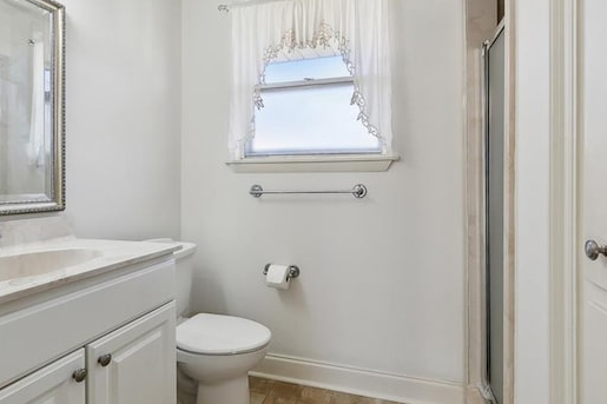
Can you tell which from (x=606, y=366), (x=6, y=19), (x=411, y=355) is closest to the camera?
(x=606, y=366)

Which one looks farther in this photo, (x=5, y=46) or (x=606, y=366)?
(x=5, y=46)

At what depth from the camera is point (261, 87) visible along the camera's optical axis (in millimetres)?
1923

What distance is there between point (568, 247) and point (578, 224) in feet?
0.18

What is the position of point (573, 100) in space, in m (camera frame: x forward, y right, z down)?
(0.71, 0.55, -0.21)

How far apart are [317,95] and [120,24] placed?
1.07 metres

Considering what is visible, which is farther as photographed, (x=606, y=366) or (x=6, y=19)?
(x=6, y=19)

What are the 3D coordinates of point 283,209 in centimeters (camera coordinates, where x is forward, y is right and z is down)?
(196, -12, 4)

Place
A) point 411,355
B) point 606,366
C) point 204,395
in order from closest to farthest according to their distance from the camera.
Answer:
point 606,366
point 204,395
point 411,355

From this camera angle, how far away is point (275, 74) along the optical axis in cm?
197

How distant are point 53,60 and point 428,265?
1.92 meters

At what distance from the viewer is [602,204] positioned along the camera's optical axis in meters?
0.64

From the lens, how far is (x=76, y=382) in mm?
870

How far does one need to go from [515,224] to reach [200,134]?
173cm

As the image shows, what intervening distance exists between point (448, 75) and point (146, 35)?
1.62m

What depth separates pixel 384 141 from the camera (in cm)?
173

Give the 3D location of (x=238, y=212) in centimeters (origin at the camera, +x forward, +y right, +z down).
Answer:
(203, -39, 6)

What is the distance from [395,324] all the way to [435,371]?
0.29 metres

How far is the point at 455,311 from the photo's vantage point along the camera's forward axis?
5.77 feet

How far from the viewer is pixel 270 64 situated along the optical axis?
1957 mm

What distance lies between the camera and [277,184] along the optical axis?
6.41 ft

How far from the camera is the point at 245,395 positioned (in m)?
1.56

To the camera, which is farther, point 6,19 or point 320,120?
point 320,120
